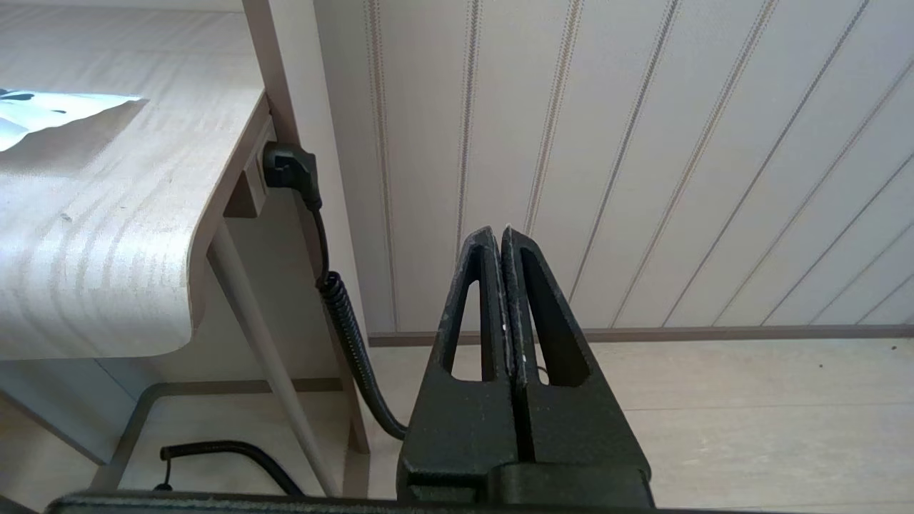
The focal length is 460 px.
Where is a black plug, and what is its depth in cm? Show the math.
Pixel: (290, 165)
Endpoints: (286, 187), (306, 152)
Apparent size = √((306 − 286)² + (187 − 152)²) = 40 px
Physical size ≈ 3.2 cm
Distance = focal length × physical size / apparent size = 460 × 3.2 / 40 = 36.8 cm
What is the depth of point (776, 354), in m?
1.039
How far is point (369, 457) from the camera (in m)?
0.950
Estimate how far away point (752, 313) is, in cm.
110.0
